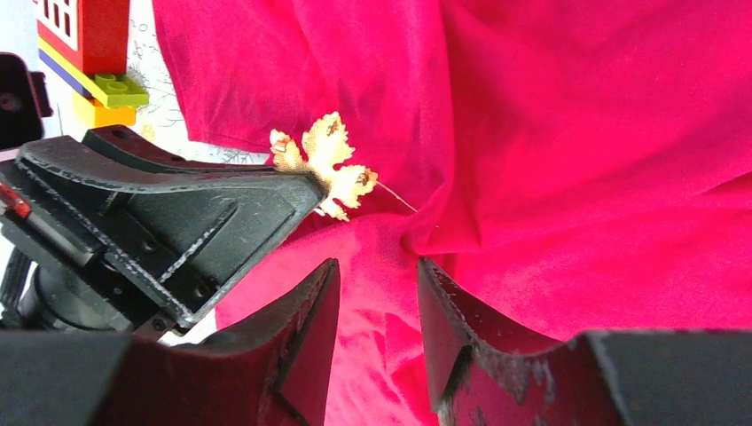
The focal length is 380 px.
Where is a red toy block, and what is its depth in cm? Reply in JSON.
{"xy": [82, 26], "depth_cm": 26.7}
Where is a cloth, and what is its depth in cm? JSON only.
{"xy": [546, 115], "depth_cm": 16.0}
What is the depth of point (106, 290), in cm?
16.3
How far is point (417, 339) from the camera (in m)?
0.214
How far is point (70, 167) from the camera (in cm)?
15.4
